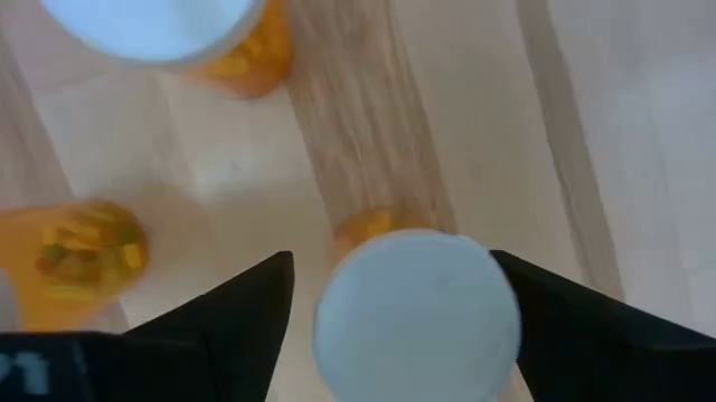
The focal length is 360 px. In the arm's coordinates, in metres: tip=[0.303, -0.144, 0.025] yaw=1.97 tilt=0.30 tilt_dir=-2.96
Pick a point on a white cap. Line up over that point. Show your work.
White cap: at (416, 335)
Spot straight below the gripper: (394, 267)
Gap right in the picture ≈ 0.000 m
Gap up in the picture ≈ -0.006 m
Picture right, in the arm's axes = (cos(yaw), sin(yaw)) = (cos(1.97), sin(1.97)) = (-0.389, 0.921)
Picture up, in the arm's axes = (-sin(yaw), cos(yaw)) = (-0.921, -0.389)
Move = gap right × picture right + gap up × picture up = 0.000 × (-0.389, 0.921) + (-0.006) × (-0.921, -0.389) = (0.006, 0.002) m
Goal = tip + move = (0.303, -0.144) + (0.006, 0.002) = (0.309, -0.142) m
Distance to move = √(0.006² + 0.002²) = 0.006 m
Lined up before moving (within 0.02 m)? 0.006 < 0.02, so yes
